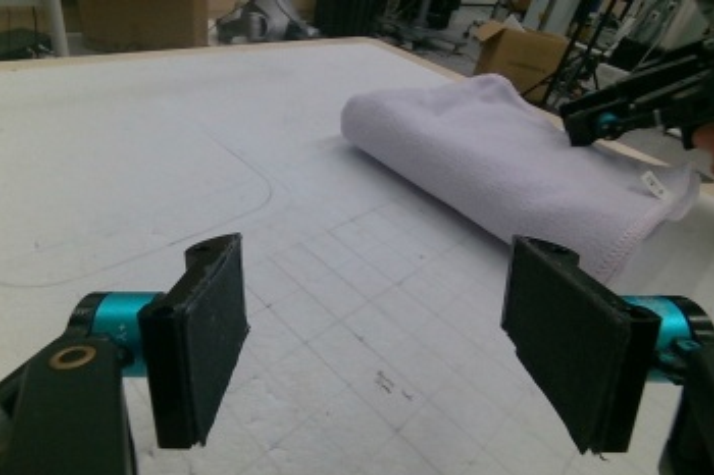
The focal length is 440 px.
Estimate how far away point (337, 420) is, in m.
0.152
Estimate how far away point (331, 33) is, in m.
2.955
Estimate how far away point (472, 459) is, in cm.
15.0
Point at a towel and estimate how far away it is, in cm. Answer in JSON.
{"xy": [500, 153], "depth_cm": 26.2}
